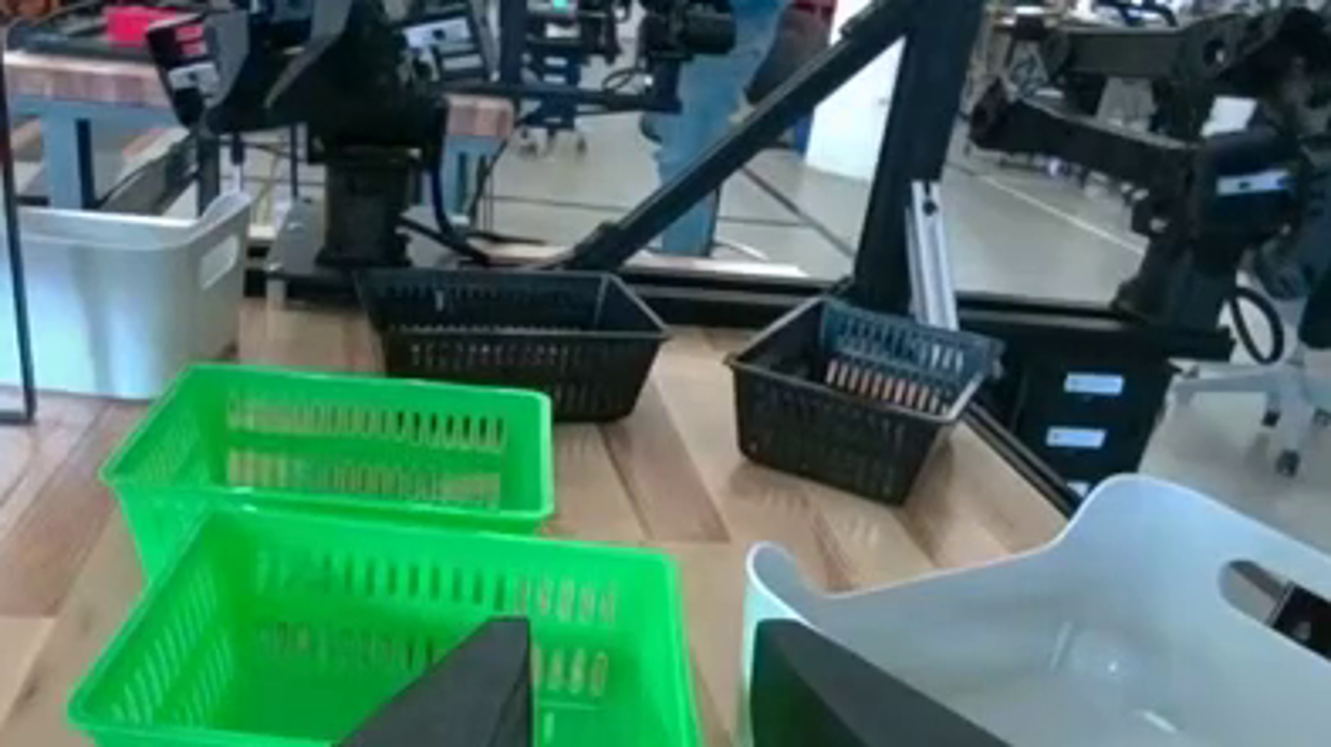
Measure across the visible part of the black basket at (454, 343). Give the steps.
Physical size ≈ 14.8 cm
Edge pixels: (383, 346), (660, 346)
Apparent size = 660 - 383 = 277 px
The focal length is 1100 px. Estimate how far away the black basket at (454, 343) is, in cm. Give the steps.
Depth = focal length · physical size / apparent size = 1100 · 14.8 / 277 = 58.8 cm
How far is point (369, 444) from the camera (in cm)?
47.0
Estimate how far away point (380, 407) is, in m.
0.46
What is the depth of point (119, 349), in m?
0.54
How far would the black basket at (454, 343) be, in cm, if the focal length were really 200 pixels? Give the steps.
Depth = focal length · physical size / apparent size = 200 · 14.8 / 277 = 10.7 cm
